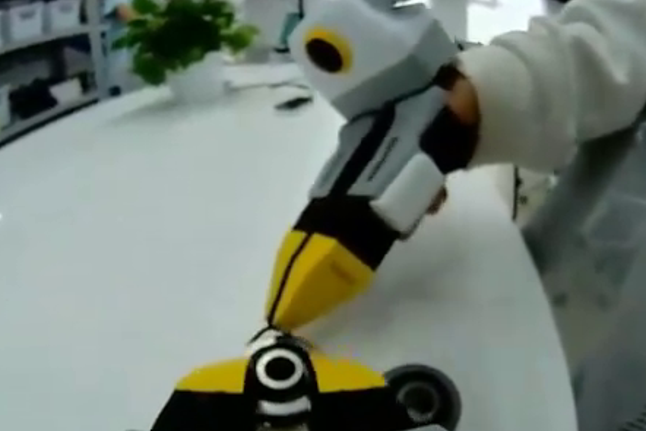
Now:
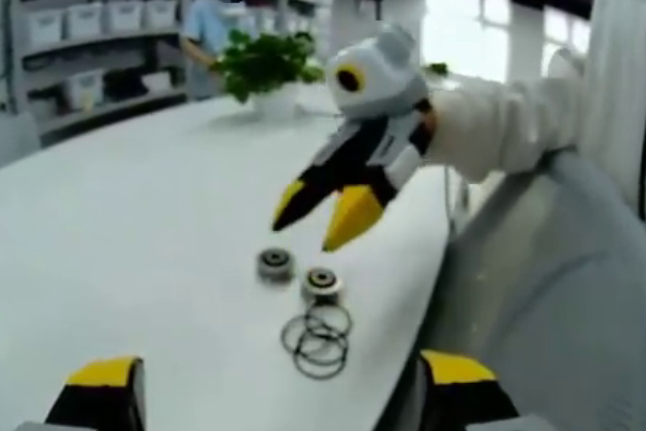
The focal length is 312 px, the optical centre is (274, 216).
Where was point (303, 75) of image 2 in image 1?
[229, 41]
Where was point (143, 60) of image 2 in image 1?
[51, 70]
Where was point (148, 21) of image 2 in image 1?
[51, 24]
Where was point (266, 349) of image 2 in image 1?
out of view
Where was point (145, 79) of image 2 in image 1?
[53, 90]
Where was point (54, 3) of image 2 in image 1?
out of view
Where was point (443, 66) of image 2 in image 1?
hidden
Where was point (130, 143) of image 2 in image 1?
[21, 161]
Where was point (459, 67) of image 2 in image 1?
hidden
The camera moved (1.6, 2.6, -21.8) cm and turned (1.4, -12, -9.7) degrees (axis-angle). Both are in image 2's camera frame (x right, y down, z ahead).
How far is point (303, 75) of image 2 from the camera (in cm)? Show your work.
In image 1: (229, 41)
Lens distortion: too large to triangulate
Estimated depth ≈ 88.1 cm
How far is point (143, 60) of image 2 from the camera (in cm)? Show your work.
In image 1: (51, 70)
Lens distortion: too large to triangulate
Estimated depth ≈ 250.5 cm
